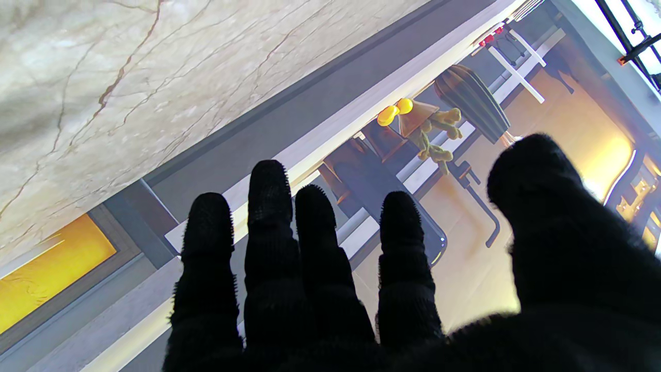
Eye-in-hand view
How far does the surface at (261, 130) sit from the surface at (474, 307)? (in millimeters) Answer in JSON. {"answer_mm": 466}
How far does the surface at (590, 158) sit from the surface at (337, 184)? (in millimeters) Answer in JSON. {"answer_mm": 677}
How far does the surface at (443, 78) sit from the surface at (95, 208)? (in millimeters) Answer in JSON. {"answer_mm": 658}
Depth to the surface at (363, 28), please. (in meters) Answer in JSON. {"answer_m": 0.498}
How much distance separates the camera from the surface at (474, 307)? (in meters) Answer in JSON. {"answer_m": 0.479}
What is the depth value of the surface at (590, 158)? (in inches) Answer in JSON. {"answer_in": 27.3}
